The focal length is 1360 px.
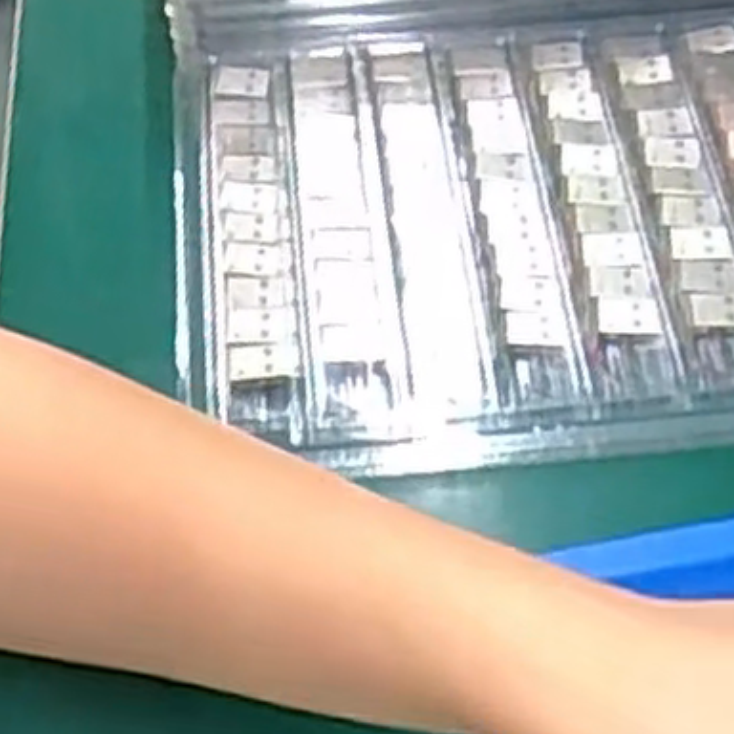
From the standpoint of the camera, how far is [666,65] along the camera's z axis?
1.538ft

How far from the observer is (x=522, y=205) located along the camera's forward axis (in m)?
0.438

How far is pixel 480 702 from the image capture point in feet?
0.935

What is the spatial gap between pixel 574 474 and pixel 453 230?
86mm

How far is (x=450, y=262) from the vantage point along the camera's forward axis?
430mm

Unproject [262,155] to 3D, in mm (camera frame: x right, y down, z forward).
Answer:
(-35, -71, 453)

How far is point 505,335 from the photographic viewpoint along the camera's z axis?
41.6cm

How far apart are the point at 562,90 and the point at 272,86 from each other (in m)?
0.102

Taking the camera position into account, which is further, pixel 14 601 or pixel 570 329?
pixel 570 329

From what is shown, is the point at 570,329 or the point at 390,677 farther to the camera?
the point at 570,329

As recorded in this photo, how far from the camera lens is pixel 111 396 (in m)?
0.344

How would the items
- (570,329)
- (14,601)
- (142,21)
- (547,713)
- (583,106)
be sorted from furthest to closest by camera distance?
(142,21), (583,106), (570,329), (14,601), (547,713)

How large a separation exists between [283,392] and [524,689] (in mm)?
152

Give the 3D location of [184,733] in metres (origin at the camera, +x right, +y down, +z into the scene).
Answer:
(-0.047, 0.092, 0.361)

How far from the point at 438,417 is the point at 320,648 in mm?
116

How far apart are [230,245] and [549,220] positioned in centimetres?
10.3

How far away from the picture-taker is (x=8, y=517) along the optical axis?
1.073ft

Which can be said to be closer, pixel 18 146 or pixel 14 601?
pixel 14 601

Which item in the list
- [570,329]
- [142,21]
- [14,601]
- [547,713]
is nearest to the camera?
[547,713]

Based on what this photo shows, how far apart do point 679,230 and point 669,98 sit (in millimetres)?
58

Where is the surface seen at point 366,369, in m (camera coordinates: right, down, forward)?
(0.000, 0.000, 0.409)

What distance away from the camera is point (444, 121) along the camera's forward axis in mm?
460

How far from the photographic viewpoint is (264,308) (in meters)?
0.419
